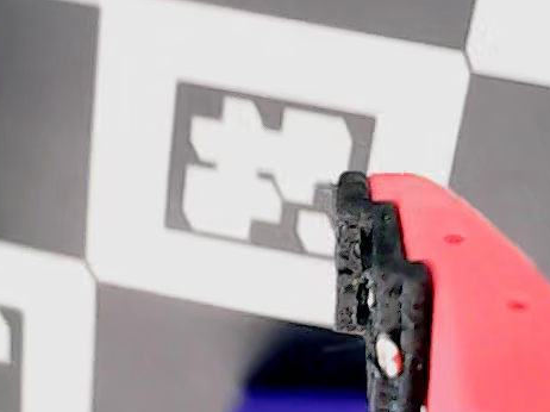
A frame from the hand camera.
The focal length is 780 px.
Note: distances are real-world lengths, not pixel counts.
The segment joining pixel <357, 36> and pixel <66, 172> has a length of 7 centimeters.
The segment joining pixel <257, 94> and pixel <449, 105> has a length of 4 centimeters.
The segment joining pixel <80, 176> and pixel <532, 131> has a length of 10 centimeters.
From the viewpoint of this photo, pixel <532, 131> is 14 centimeters away.
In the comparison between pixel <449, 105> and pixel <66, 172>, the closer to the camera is pixel <449, 105>.
